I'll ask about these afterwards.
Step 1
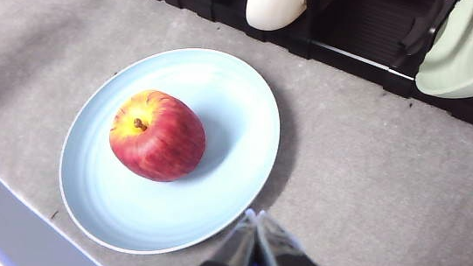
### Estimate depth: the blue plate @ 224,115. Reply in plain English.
Measured from the camera, the blue plate @ 224,115 is 0.373 m away.

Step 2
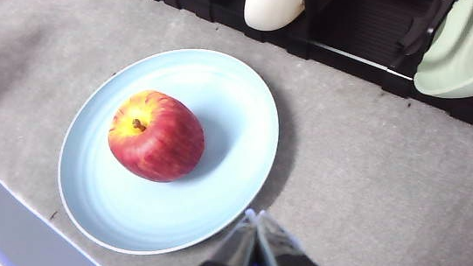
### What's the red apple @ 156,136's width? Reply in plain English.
The width of the red apple @ 156,136 is 0.076 m.

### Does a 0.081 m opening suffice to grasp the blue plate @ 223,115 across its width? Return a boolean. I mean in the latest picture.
False

